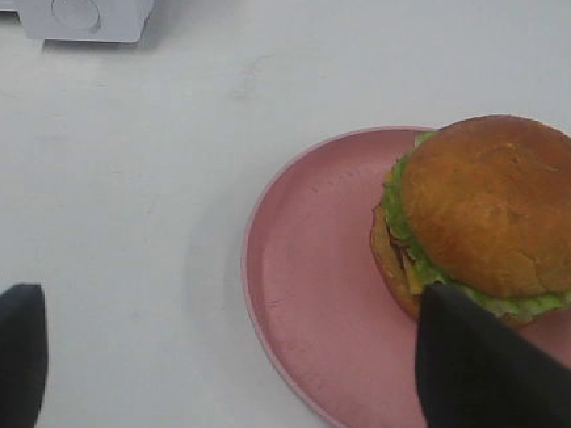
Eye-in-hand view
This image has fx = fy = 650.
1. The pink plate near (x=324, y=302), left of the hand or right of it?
right
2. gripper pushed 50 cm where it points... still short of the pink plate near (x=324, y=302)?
no
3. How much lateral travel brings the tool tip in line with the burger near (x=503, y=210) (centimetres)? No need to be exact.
right by 13 cm
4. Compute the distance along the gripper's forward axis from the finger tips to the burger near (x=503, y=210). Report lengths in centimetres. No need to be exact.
18 cm
